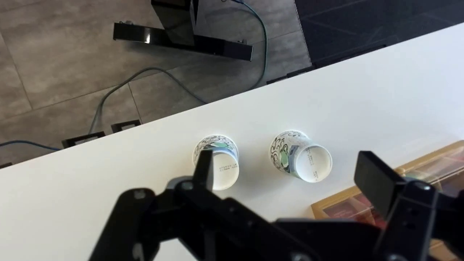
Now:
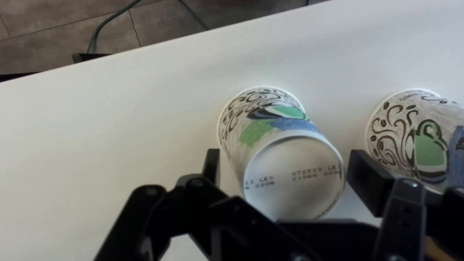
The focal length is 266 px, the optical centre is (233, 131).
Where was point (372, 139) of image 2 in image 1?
[271, 156]
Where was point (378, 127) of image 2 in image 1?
[272, 150]
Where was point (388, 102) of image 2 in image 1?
[276, 137]
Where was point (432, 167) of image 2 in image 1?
[285, 164]
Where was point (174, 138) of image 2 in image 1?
[172, 164]
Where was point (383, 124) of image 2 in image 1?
[274, 148]
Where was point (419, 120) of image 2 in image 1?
[283, 145]
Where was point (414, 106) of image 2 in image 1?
[284, 138]
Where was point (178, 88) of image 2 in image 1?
[172, 139]
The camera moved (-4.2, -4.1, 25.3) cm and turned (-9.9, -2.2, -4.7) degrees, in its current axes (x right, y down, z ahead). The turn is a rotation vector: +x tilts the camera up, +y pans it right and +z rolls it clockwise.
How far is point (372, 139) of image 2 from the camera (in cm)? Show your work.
Match in image 1: (271, 156)
Lens distortion: small
With the camera's turn undone = (271, 156) rotated by (9.9, 2.2, 4.7) degrees = (281, 113)
Parallax in x = 281 - 372 = -91 px
Pixels from centre = 281 - 233 = 48 px
Depth = (focal length × move right - pixels from centre × move ahead) / parallax = (266 × (-4.2) - 48 × 25.3) / (-91) = (-1117.2 - 1214.4) / (-91) = -2331.6 / (-91) = 25.6 cm
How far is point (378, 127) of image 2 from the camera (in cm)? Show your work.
Match in image 1: (272, 150)
Lens distortion: small
With the camera's turn undone = (272, 150) rotated by (9.9, 2.2, 4.7) degrees = (283, 108)
Parallax in x = 283 - 378 = -95 px
Pixels from centre = 283 - 233 = 50 px
Depth = (focal length × move right - pixels from centre × move ahead) / parallax = (266 × (-4.2) - 50 × 25.3) / (-95) = (-1117.2 - 1265) / (-95) = -2382.2 / (-95) = 25.1 cm
